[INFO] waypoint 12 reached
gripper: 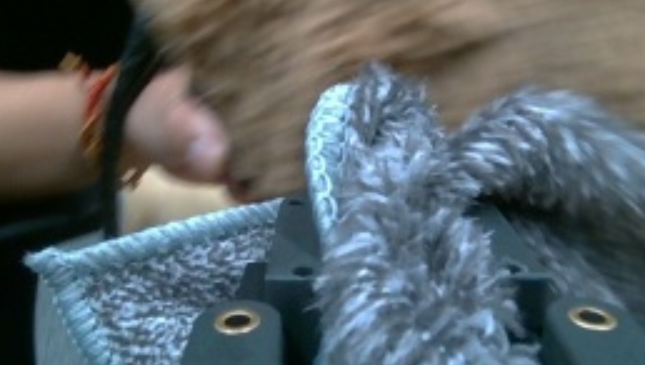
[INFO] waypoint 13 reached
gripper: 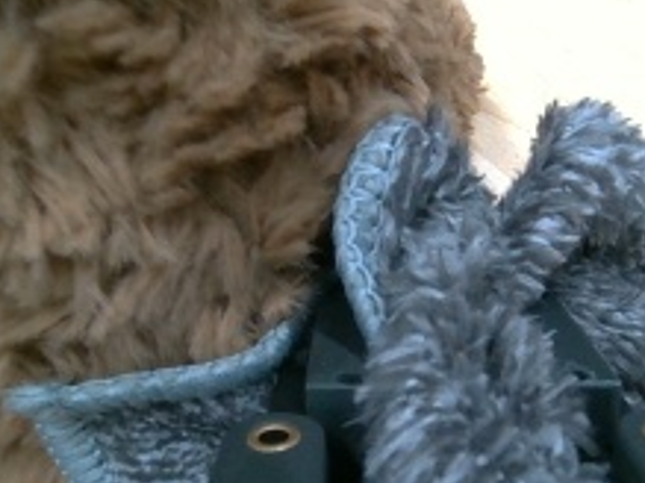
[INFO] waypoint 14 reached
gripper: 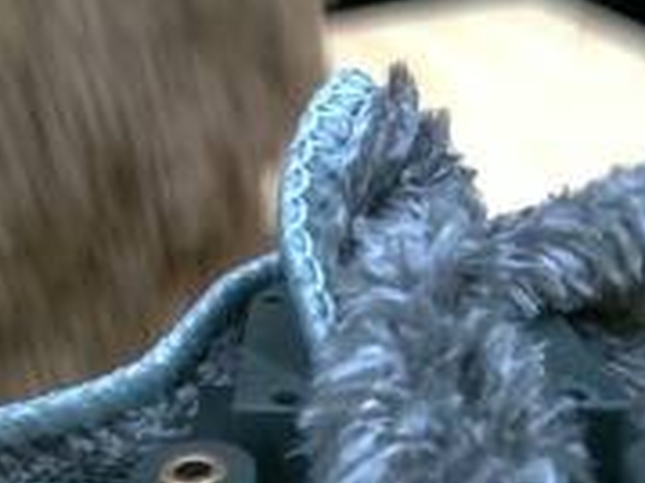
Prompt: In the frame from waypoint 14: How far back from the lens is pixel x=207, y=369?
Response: ~110 mm

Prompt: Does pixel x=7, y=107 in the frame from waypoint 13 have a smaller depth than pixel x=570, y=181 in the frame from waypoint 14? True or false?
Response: true

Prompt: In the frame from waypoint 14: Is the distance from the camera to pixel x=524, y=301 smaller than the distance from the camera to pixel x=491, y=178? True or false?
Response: true

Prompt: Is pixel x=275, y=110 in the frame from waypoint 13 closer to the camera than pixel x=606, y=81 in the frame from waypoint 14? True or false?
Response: true

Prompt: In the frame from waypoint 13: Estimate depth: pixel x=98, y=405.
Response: ~97 mm

